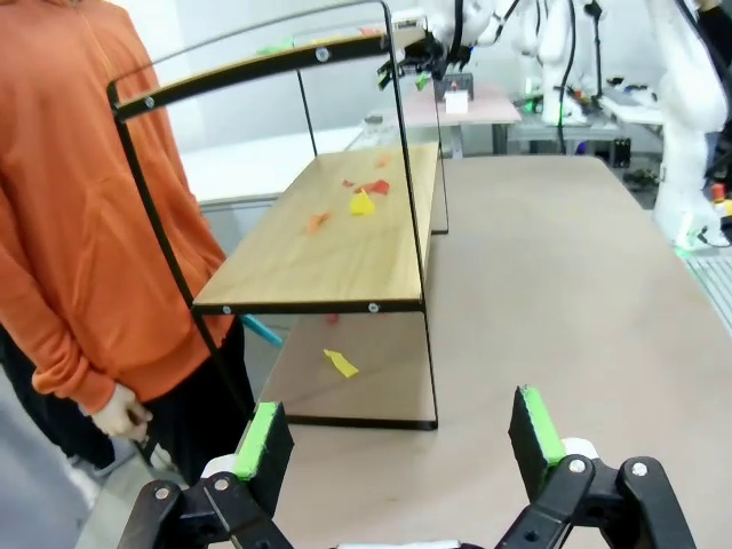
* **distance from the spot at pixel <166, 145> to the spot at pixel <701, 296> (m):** 0.87
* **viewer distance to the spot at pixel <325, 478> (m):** 0.35
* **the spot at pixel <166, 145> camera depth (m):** 0.62
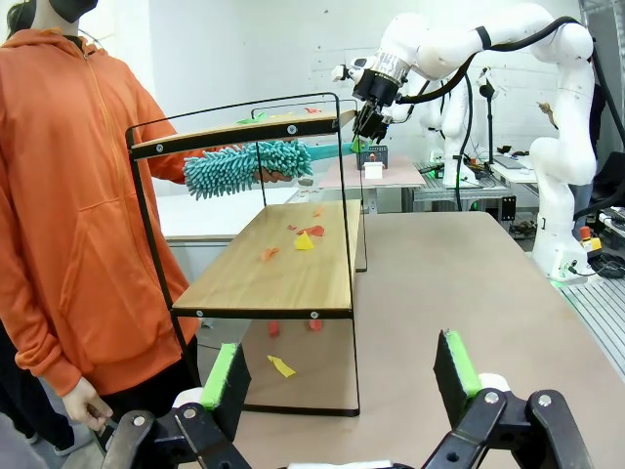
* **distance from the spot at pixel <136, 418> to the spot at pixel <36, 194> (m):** 0.49
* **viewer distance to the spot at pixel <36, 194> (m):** 0.41
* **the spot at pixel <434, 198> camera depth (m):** 1.92
